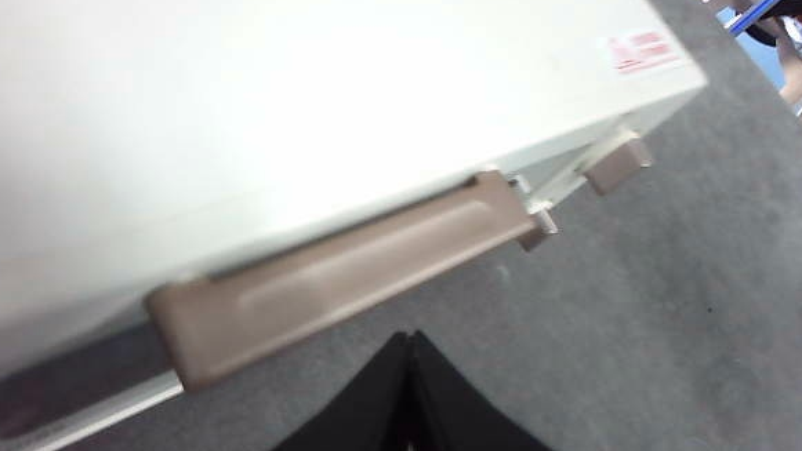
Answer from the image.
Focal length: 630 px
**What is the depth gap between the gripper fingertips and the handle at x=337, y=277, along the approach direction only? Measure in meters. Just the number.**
0.051

